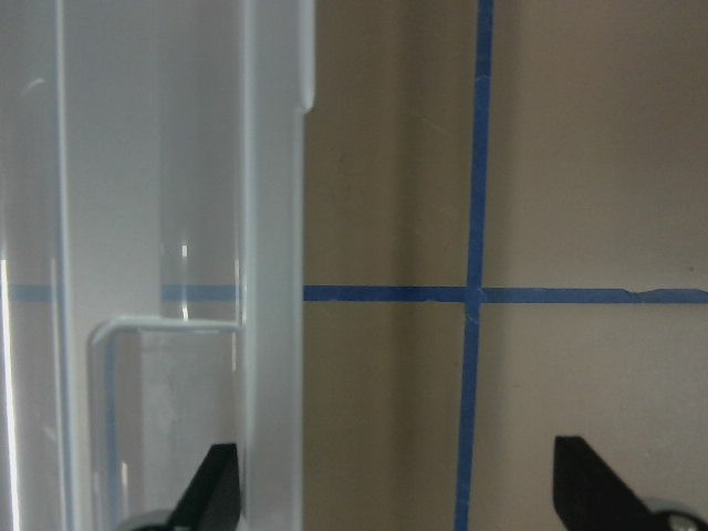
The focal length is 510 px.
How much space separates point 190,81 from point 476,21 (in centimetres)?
17.7

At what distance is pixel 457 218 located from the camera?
0.328 metres

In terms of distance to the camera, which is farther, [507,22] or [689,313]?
[689,313]

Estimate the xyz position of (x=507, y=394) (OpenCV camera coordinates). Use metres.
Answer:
(0.100, 0.086, 0.343)

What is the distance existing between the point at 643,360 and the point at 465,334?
12.6 cm

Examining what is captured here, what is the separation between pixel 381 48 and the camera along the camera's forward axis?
1.028 ft

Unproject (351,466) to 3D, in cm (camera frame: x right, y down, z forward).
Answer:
(-0.3, 13.2, 33.9)

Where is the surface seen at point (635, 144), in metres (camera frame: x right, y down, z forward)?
(0.181, -0.079, 0.333)

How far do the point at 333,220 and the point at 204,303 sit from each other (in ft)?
0.310

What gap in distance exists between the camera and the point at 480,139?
324 mm

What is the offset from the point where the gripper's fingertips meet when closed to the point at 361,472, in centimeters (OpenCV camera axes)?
(-0.9, 7.9, 18.0)

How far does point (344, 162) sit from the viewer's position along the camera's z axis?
318mm

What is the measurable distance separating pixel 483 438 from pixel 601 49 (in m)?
0.263

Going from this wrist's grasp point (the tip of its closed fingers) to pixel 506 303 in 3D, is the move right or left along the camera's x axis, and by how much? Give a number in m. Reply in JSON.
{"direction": "right", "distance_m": 0.086}

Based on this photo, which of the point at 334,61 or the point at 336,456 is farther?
the point at 336,456

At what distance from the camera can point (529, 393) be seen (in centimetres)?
34.4

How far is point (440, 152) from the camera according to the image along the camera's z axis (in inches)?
12.71

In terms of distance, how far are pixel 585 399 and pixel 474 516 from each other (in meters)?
0.110

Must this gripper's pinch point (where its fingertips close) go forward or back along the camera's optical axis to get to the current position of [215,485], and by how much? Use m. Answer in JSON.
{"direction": "back", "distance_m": 0.038}

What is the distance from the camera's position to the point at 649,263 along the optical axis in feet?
1.123

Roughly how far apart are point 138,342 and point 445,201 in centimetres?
20.6

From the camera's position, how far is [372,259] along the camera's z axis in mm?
326

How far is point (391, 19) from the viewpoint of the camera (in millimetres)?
312

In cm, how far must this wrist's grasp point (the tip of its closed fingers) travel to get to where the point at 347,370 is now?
17.3

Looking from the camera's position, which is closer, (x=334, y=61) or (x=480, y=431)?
(x=334, y=61)
